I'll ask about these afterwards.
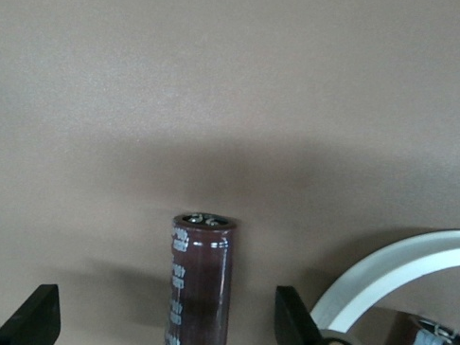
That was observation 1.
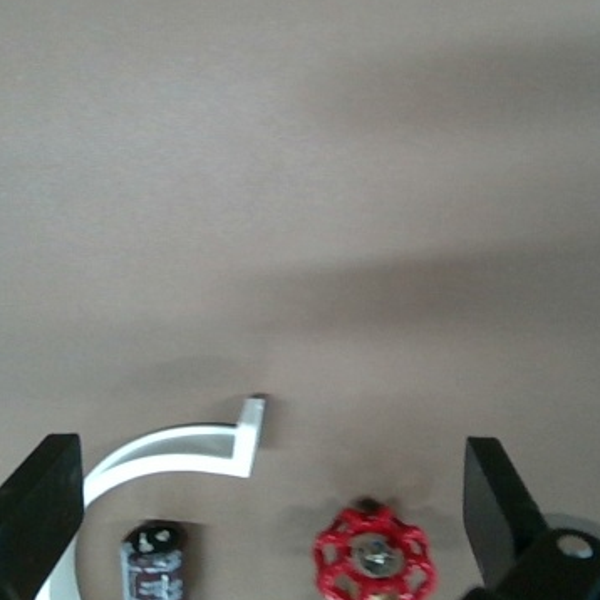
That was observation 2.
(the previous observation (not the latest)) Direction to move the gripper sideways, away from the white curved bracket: left.
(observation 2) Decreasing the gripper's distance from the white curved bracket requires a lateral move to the left.
